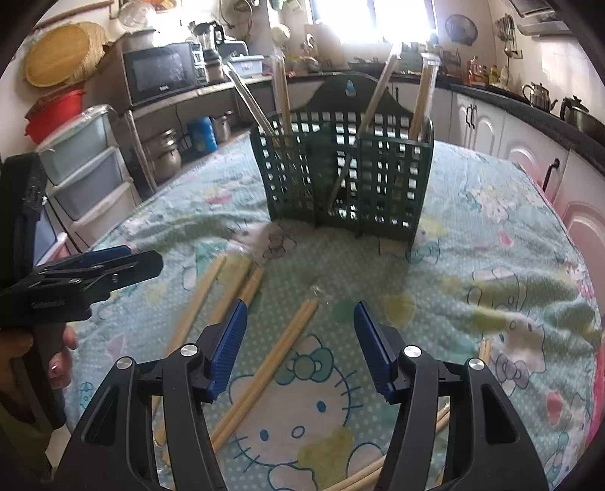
How far does the point at (x=134, y=369) lie from the point of view of this shot?

0.058 m

Give me the range from the camera to the point at (x=453, y=308).

0.158 m

If you measured straight from the point at (x=184, y=271) to the point at (x=362, y=377) with a ruler, what would you get?

0.203 m

the point at (x=362, y=377) further from lens than the point at (x=495, y=196)
True or false?

false

Estimate how far from the lens the point at (x=280, y=305) is.

0.188 m

Depth of the point at (x=184, y=271) from the viewer?

0.231 m

How far is the point at (x=293, y=412) from me, looking through this camera?

0.123 m

